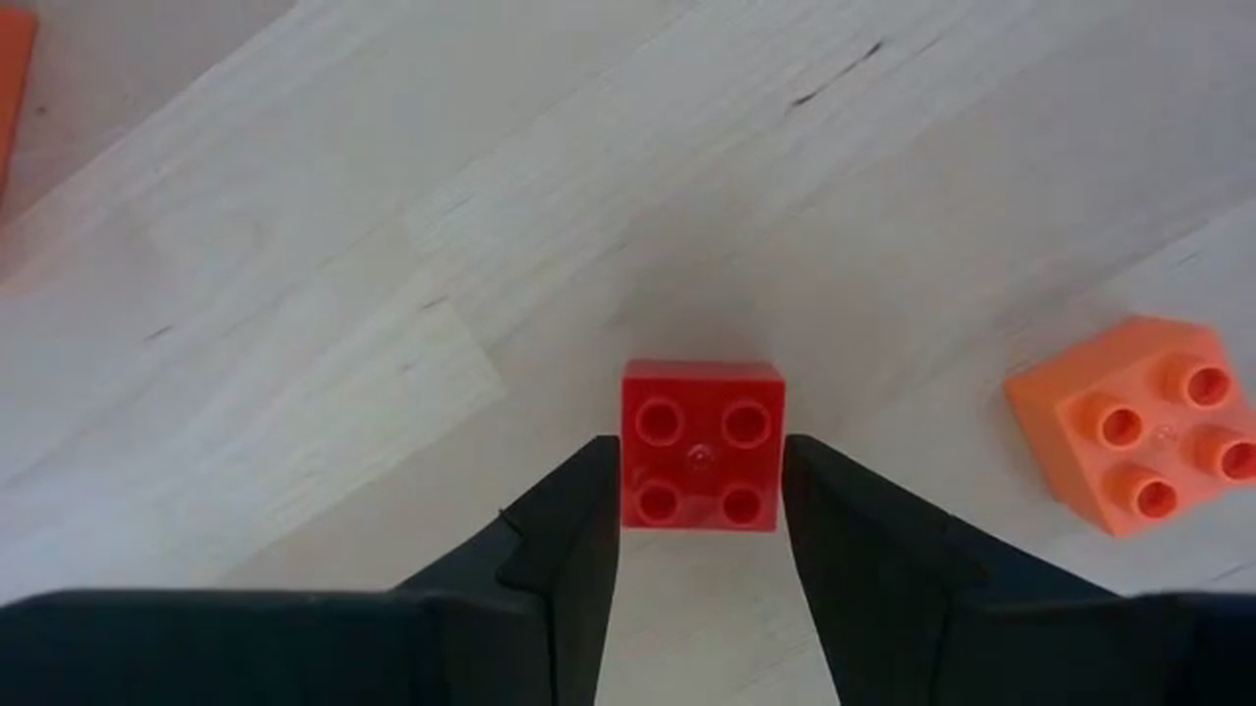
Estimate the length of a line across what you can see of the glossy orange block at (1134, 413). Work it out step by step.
Physical span ≈ 3.8 cm
Edges: (1096, 333), (1181, 510)
Span in pixels = √((1181 − 1096)² + (510 − 333)²) = 196 px
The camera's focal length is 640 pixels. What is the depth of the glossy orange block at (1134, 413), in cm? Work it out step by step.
Distance from the camera = focal length × physical span ÷ span in pixels = 640 × 3.8 ÷ 196 = 12.4 cm
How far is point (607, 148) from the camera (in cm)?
13.3
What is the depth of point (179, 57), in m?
0.133
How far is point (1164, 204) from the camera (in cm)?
13.1
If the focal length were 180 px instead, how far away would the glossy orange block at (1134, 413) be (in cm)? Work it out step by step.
Distance from the camera = focal length × physical span ÷ span in pixels = 180 × 3.8 ÷ 196 = 3.5 cm
